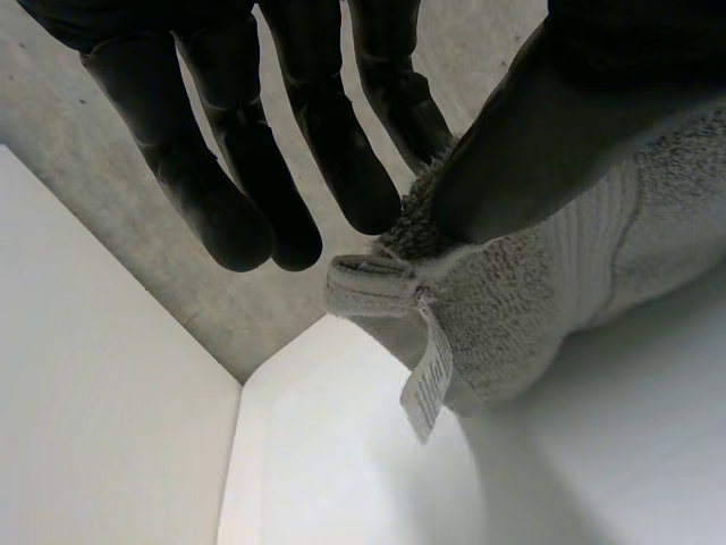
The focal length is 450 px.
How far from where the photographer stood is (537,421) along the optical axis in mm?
304

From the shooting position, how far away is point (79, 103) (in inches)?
24.40

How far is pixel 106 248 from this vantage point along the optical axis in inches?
26.47

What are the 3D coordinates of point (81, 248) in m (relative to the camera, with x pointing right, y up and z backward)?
(-0.391, 0.039, -0.610)

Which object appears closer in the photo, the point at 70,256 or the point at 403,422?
the point at 403,422

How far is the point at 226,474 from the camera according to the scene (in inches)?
21.39

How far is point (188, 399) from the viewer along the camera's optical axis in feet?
1.931

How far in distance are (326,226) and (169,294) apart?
0.900 feet

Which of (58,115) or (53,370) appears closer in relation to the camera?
(53,370)

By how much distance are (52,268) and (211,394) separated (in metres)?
0.265

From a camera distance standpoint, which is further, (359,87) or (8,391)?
(359,87)

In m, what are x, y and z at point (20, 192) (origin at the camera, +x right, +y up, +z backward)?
(-0.447, 0.109, -0.575)

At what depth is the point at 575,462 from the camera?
0.873 ft

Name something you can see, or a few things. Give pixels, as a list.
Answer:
- small white label (427, 380)

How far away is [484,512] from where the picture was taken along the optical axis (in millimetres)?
278

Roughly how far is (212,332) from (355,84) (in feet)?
1.500

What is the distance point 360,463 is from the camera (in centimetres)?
38.9

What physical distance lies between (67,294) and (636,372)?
1.886ft
